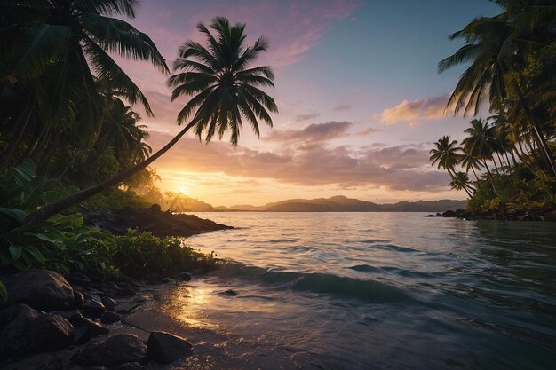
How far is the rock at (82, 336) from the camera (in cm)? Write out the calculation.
Endpoints: (81, 326), (81, 344)
Real size: about 22.5 cm
Size in pixels = 344 - 326 = 18 px
Focal length: about 280 px
Distance = focal length * real size / size in pixels = 280 * 22.5 / 18 = 350.0 cm
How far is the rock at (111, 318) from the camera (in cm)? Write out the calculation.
Endpoints: (100, 318), (121, 318)
Real size: about 32.5 cm
Size in pixels = 121 - 100 = 21 px
Distance = focal length * real size / size in pixels = 280 * 32.5 / 21 = 433.3 cm
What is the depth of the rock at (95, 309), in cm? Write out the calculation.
Endpoints: (82, 308), (105, 308)
Real size: about 36.7 cm
Size in pixels = 105 - 82 = 23 px
Distance = focal length * real size / size in pixels = 280 * 36.7 / 23 = 446.8 cm
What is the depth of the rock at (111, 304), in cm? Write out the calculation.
Endpoints: (102, 297), (115, 308)
Real size: about 31.5 cm
Size in pixels = sqrt((115 - 102)^2 + (308 - 297)^2) = 17 px
Distance = focal length * real size / size in pixels = 280 * 31.5 / 17 = 518.8 cm
